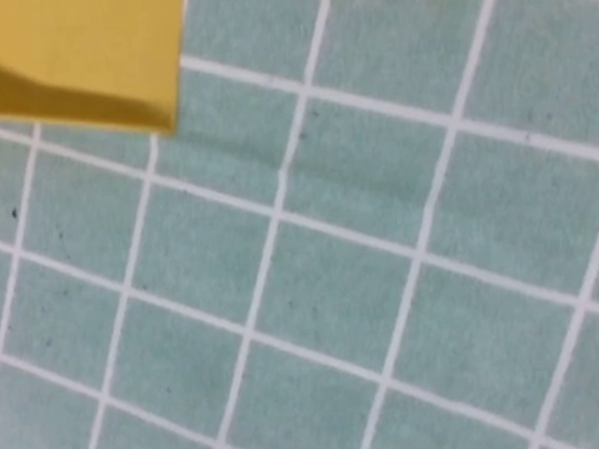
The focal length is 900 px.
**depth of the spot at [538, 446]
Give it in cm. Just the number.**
25.6

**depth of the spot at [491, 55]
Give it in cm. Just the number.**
26.3

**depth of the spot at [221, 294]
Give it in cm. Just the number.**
29.4

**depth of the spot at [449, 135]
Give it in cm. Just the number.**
26.6

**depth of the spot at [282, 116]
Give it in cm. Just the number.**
28.6

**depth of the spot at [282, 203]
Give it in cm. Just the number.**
28.6

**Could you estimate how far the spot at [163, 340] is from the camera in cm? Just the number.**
30.2

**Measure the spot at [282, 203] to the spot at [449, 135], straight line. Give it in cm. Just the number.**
5.6

